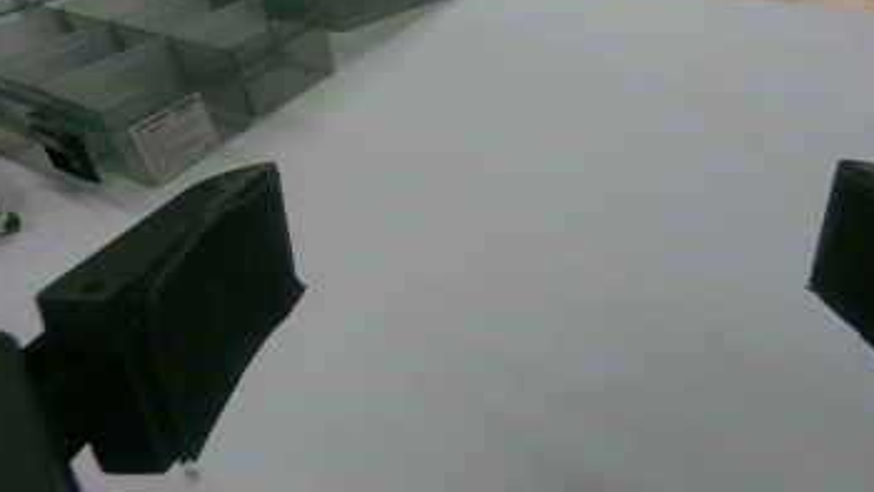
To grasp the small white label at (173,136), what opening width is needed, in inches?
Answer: 1.3 in
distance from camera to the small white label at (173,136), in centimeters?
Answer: 24.3 cm
